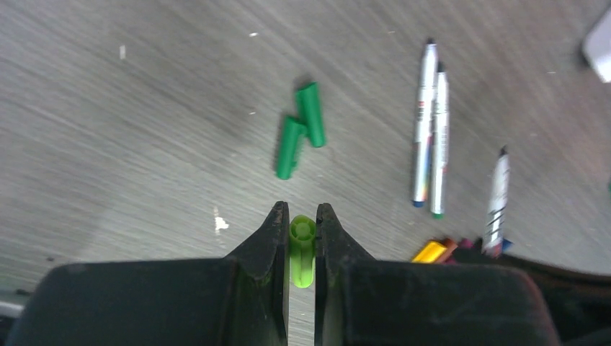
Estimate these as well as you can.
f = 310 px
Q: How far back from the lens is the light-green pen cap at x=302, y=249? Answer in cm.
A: About 12.4 centimeters.
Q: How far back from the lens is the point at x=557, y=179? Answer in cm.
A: About 31.9 centimeters.
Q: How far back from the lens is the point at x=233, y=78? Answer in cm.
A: About 18.3 centimeters.
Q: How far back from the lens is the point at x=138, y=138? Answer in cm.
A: About 18.1 centimeters.
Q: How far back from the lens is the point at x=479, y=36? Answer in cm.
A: About 22.0 centimeters.
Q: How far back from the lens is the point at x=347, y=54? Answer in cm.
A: About 19.7 centimeters.
